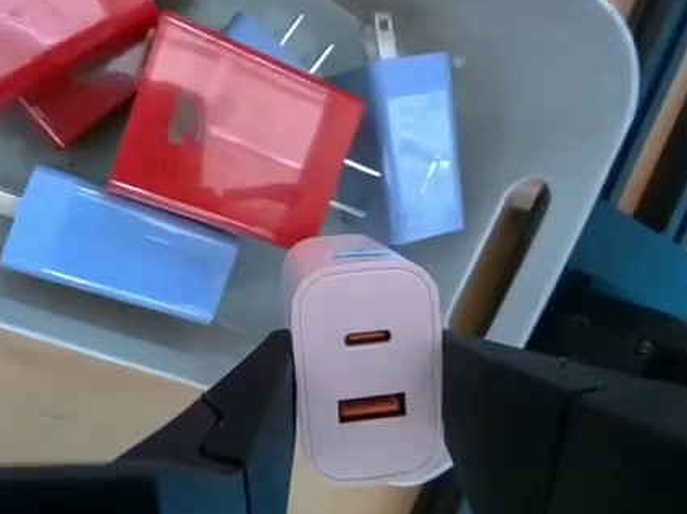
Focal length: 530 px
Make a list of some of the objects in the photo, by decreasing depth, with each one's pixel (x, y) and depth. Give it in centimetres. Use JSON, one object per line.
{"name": "blue charger", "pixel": [409, 189], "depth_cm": 16.0}
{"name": "red charger", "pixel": [67, 107], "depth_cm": 13.7}
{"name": "red charger", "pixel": [225, 134], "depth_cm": 13.2}

